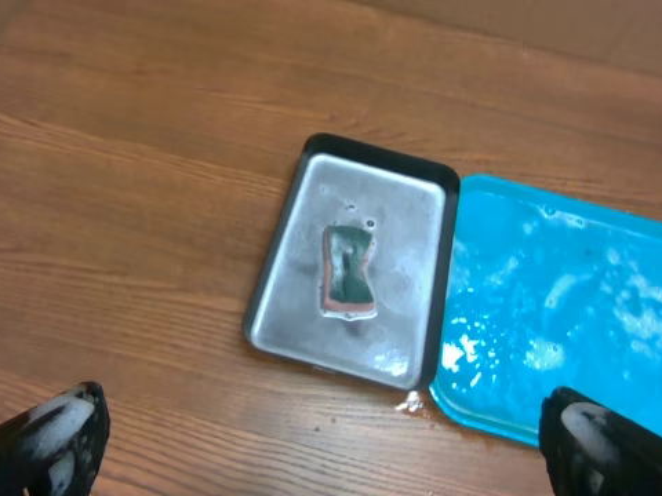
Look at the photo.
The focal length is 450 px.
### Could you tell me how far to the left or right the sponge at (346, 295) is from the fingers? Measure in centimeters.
right by 2 cm

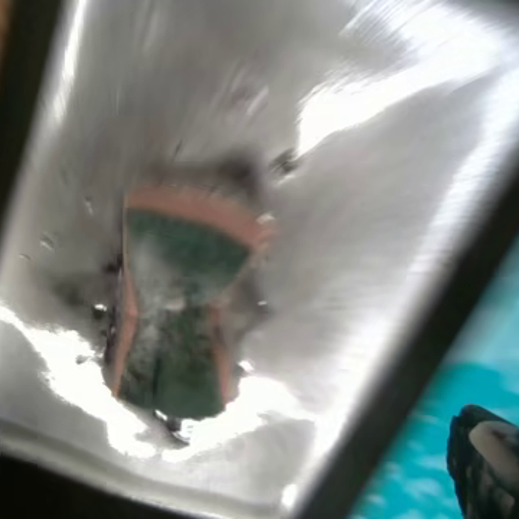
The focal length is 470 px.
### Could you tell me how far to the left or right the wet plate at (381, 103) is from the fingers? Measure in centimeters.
right by 6 cm

